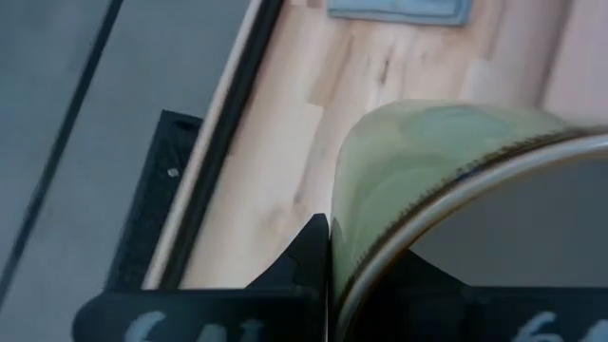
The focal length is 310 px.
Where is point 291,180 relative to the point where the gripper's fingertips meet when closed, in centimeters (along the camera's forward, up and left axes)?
(23.9, 1.1, 2.8)

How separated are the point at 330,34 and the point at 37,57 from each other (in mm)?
2079

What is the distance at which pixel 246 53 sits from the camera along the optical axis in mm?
371

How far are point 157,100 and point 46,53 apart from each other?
0.824 metres

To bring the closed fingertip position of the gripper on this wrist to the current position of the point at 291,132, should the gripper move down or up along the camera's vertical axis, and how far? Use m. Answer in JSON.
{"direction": "up", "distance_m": 0.067}

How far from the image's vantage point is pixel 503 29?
0.322 meters

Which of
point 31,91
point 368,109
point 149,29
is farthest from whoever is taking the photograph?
point 31,91

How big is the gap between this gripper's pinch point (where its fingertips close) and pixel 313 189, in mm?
231

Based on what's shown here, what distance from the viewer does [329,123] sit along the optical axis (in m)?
0.350

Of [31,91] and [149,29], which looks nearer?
[149,29]

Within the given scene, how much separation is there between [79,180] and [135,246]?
1087mm

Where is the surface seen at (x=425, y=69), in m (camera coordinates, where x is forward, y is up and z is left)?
(0.334, 0.114, -0.129)

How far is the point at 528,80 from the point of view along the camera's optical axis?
12.14 inches

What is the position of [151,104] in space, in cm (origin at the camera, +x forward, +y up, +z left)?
(146.2, 33.1, 74.4)

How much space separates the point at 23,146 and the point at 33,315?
861 millimetres

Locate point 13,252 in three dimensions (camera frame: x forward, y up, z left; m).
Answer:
(1.516, -0.389, 1.461)

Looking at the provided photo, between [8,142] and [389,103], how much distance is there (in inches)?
84.45

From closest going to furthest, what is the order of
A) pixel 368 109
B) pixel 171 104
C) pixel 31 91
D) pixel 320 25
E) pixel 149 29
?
pixel 368 109
pixel 320 25
pixel 171 104
pixel 149 29
pixel 31 91

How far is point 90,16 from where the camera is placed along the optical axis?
64.92 inches

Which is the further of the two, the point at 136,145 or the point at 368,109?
the point at 136,145

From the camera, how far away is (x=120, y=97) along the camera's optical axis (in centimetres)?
151.3

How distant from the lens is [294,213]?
341 millimetres

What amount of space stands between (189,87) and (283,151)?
4.100 feet

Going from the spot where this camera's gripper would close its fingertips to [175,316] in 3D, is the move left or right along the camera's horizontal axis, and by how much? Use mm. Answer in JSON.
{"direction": "left", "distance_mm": 25}

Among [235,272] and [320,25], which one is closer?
[235,272]

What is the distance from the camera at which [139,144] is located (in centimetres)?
144.3

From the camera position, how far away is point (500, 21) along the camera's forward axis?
325 millimetres
